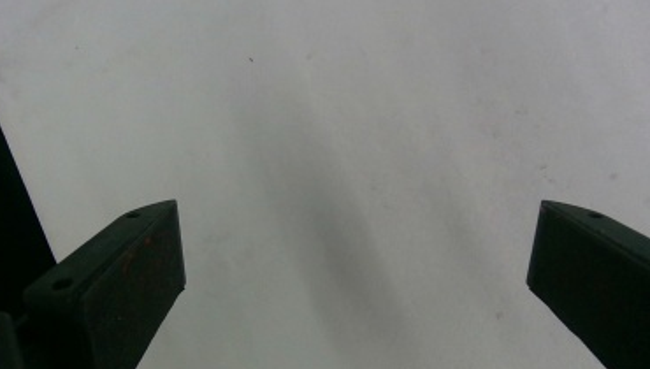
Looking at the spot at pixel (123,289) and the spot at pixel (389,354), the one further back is the spot at pixel (389,354).
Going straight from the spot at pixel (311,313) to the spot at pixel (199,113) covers 9 centimetres.
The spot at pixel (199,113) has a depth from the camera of 16 centimetres.
